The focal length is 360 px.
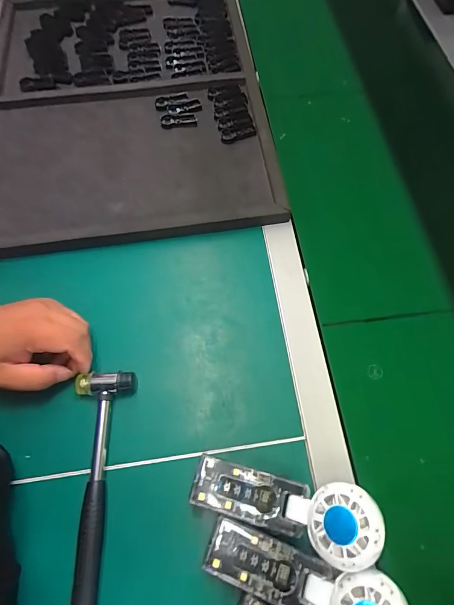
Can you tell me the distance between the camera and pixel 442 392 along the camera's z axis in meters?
0.53

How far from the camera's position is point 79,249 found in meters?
0.47

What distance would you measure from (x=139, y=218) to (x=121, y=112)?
0.695ft

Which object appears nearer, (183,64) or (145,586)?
(145,586)

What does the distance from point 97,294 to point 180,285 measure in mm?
104

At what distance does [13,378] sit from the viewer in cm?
36.6

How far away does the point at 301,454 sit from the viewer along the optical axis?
1.239ft

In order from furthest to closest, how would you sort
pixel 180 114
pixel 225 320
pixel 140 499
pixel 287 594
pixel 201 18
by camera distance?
pixel 201 18 → pixel 180 114 → pixel 225 320 → pixel 140 499 → pixel 287 594

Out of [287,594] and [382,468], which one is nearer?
[287,594]

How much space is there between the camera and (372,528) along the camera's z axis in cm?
30.0

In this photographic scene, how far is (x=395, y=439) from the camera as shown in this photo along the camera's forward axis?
1.823 feet

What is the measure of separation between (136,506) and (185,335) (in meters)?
0.18

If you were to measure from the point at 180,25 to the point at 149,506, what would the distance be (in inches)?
29.36

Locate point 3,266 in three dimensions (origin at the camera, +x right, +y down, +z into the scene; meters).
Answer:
(-0.289, -0.048, 0.472)

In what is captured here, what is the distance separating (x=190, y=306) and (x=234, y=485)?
0.20 m

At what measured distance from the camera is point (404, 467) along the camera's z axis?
1.780 feet

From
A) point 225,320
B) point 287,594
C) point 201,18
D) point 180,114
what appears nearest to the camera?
point 287,594

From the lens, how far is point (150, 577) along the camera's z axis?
0.35 metres

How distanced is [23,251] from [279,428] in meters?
0.38

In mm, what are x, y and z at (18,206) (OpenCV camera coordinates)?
(-273, -127, 471)

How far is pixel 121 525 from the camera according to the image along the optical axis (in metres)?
0.36

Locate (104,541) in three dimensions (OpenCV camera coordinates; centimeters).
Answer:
(-11.6, 22.7, 35.7)
